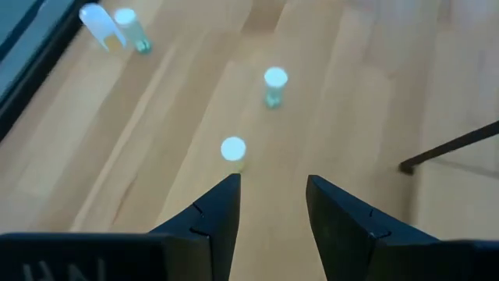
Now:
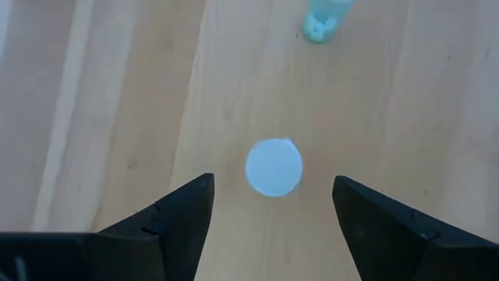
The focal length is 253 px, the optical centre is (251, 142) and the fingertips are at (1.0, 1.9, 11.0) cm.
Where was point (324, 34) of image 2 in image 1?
[274, 103]
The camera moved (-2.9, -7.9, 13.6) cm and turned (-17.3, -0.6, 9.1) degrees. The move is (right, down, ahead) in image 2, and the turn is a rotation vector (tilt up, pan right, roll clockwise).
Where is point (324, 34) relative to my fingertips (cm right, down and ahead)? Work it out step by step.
Same point in image 1: (274, 103)
Lens distortion: small
Corrected for the turn = (274, 103) rotated by (17.3, 0.6, -9.1) degrees = (266, 15)
Disparity in x = 266 - 324 = -58 px
Pixels from centre = 266 - 251 = 15 px
Depth = (focal length * move right - pixels from centre * move ahead) / disparity = (253 * (-2.9) - 15 * 13.6) / (-58) = (-733.7 - 204) / (-58) = -937.7 / (-58) = 16.2 cm
Right of the camera = (x - centre x) * depth / focal length = (324 - 251) * 16.2 / 253 = 4.7 cm
Down from the camera = (y - centre y) * depth / focal length = (34 - 142) * 16.2 / 253 = -6.9 cm
Offset = (right, down, depth) - fingertips = (4.7, -6.9, 16.2) - (1.0, 1.9, 11.0) = (3.7, -8.8, 5.2) cm
Would closing now pinch that exact spot? no
